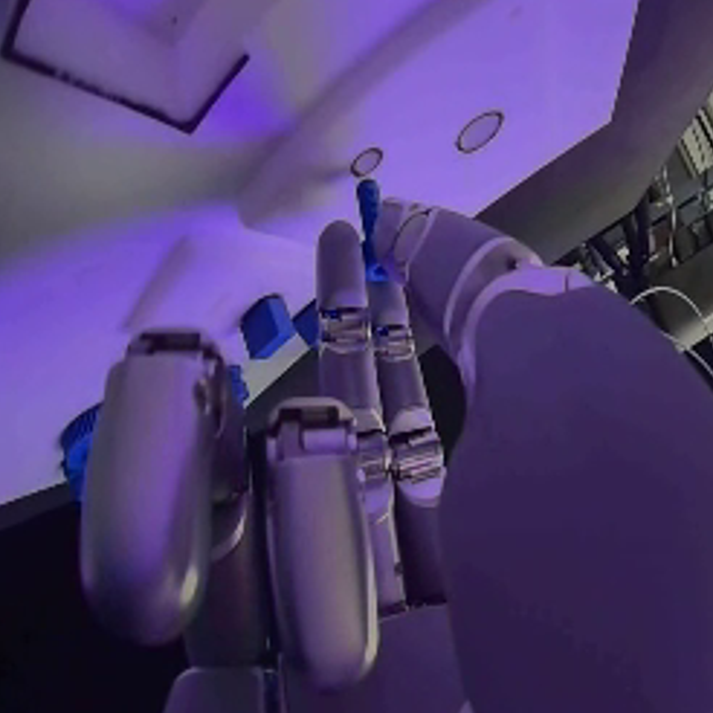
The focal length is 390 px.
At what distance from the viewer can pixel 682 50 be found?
14.8 centimetres

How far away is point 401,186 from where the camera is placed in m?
0.162

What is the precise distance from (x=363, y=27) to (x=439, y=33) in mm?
21

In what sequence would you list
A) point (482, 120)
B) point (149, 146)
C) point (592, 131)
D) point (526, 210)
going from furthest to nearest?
1. point (526, 210)
2. point (592, 131)
3. point (482, 120)
4. point (149, 146)

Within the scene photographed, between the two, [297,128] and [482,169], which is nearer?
[297,128]

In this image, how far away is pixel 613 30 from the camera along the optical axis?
0.119 metres

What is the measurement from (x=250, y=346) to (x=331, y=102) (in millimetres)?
106

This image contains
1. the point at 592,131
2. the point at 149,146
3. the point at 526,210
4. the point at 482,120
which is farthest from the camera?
the point at 526,210

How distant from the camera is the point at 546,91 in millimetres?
144

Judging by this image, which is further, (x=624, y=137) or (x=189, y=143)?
(x=624, y=137)

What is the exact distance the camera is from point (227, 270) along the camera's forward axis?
15.5 cm

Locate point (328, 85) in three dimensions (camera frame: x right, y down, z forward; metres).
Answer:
(-0.011, -0.060, 0.103)

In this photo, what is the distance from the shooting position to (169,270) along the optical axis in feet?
0.451

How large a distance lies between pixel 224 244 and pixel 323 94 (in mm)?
59

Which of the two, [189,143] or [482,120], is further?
[482,120]

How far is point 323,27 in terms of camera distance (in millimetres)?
85

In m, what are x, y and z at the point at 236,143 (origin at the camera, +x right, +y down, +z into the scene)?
(-0.036, -0.047, 0.106)

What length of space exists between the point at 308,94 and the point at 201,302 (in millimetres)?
87

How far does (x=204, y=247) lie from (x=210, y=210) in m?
0.016

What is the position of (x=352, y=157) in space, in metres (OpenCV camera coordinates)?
(-0.003, -0.054, 0.129)

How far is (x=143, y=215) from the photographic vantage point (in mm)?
110

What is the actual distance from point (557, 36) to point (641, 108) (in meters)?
0.159

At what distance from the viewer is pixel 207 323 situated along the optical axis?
0.577ft
